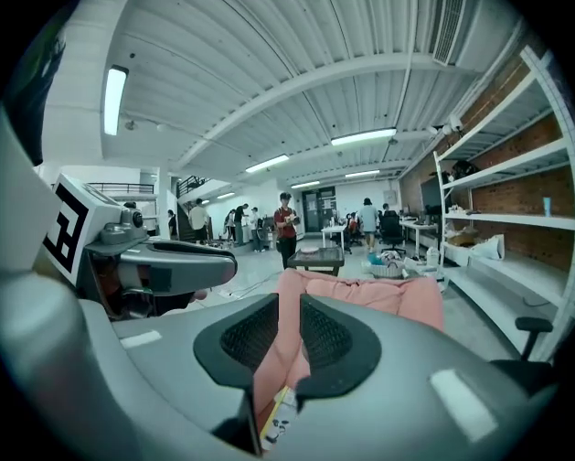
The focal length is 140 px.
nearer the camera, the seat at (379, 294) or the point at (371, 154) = seat at (379, 294)
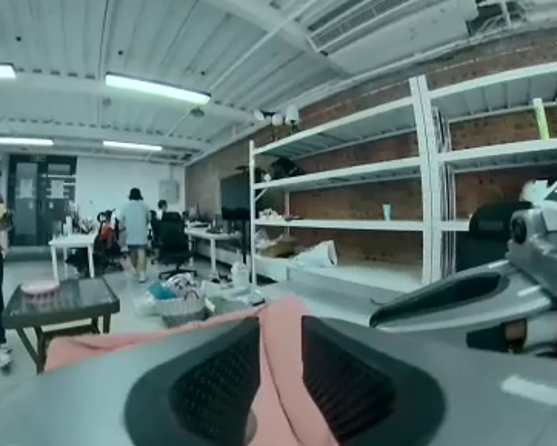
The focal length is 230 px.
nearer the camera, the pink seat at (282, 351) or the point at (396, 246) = pink seat at (282, 351)
